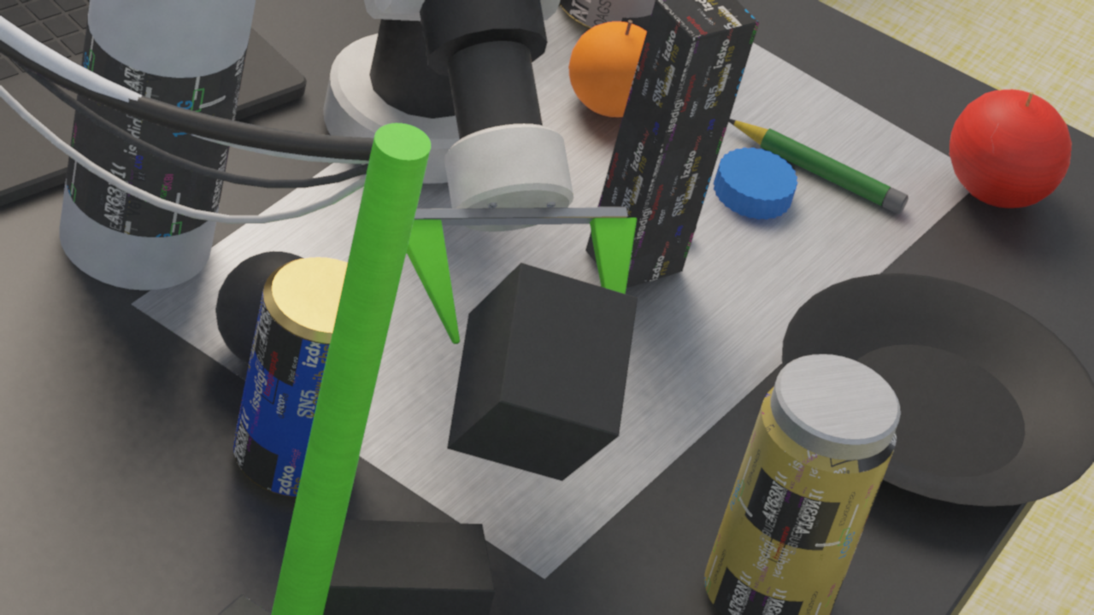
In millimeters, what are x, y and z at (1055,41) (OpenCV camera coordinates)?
(572, -300, 3611)

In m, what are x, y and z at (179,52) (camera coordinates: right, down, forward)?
(-0.196, -0.136, 1.709)

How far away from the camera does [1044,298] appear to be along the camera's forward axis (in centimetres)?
198.3

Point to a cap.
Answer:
[755, 183]

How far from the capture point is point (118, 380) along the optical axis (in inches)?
69.44

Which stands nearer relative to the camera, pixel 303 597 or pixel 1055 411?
pixel 303 597

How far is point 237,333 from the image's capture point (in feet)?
5.76

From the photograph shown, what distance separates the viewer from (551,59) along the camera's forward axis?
6.763ft

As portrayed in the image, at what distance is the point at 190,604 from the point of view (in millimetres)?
1653

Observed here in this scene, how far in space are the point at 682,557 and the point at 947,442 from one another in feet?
0.66

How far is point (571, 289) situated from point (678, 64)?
192 mm

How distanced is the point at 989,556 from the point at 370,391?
0.48 m

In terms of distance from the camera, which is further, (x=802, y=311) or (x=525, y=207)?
(x=802, y=311)

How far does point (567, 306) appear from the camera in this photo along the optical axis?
1664mm

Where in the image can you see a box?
(543, 372)

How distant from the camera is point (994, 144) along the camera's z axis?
6.546 feet

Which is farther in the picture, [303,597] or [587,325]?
[587,325]

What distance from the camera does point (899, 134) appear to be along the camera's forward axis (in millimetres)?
2077

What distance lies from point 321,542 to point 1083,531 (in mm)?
1609
